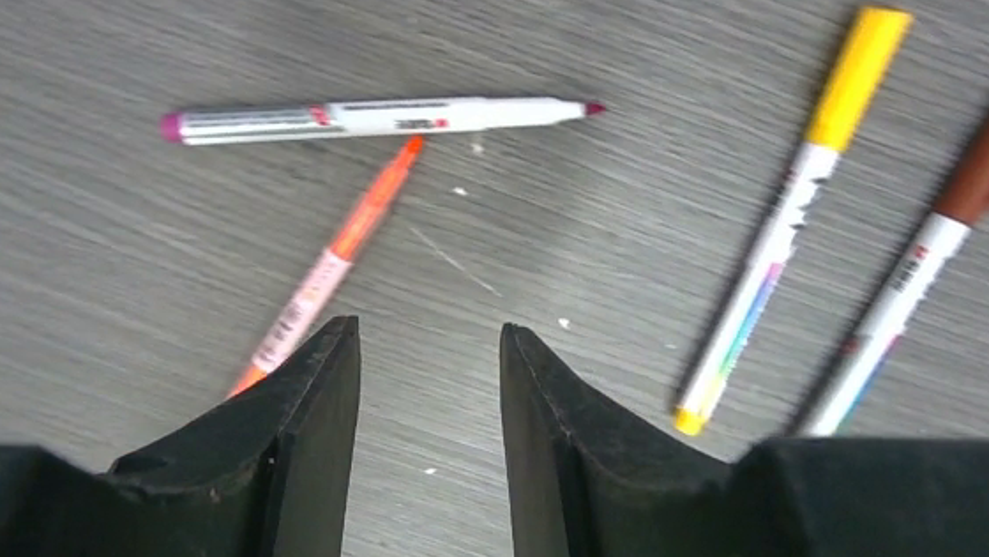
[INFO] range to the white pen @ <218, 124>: 0.211 m.
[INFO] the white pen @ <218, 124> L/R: Left.
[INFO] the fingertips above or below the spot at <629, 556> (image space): Above.
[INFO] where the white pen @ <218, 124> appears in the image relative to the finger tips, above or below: Above.
